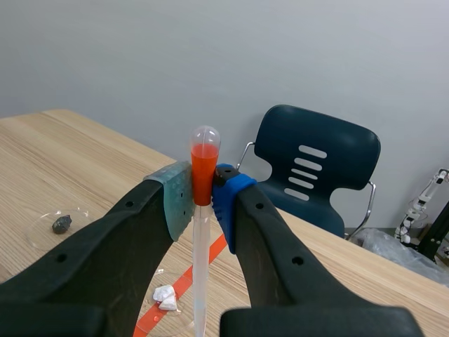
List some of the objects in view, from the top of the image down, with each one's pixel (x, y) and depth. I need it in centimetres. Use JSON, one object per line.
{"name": "dark blue chair", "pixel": [311, 155], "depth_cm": 107.7}
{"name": "dark gray stone", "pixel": [62, 225], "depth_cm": 41.2}
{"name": "clear petri dish", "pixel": [41, 235], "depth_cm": 40.7}
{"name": "clear plastic bag", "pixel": [374, 240], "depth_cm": 154.4}
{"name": "white chalk piece", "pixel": [161, 293], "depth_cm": 35.0}
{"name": "white chalk piece", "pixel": [169, 304], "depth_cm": 34.1}
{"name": "orange tape strip", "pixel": [150, 319], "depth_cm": 33.0}
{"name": "clear petri dish", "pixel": [155, 322], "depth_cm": 32.9}

